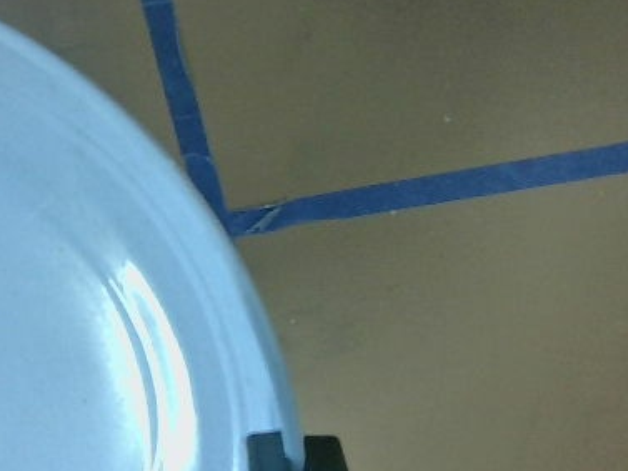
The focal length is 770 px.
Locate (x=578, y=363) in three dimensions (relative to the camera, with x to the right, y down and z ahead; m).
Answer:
(0.090, 0.044, 0.277)

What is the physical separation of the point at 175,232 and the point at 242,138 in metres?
0.087

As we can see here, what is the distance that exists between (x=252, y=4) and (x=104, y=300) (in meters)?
0.109

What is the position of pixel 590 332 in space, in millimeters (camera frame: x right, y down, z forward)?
(92, 32, 272)

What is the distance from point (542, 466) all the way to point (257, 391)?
155 millimetres

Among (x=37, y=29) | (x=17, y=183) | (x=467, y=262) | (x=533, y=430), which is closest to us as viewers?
(x=17, y=183)

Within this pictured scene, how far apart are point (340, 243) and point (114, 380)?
101 mm

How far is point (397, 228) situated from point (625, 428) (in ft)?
0.356

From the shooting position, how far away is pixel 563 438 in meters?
0.287

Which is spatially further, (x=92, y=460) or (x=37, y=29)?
(x=37, y=29)

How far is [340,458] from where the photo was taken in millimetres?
147

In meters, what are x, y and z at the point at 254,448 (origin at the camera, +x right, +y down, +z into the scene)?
(-0.012, 0.041, 0.151)

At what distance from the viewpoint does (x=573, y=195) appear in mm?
256

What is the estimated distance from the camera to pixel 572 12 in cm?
23.8

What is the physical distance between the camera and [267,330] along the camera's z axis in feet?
0.560

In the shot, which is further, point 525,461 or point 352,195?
point 525,461

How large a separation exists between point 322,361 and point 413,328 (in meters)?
0.035

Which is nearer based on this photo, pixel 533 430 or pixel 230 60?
pixel 230 60

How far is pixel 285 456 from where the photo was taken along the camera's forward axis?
14.8cm

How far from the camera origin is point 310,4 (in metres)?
0.239

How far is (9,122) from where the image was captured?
16.7cm

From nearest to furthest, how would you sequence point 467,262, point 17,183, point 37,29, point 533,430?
point 17,183 < point 37,29 < point 467,262 < point 533,430

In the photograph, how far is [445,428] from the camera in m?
0.288
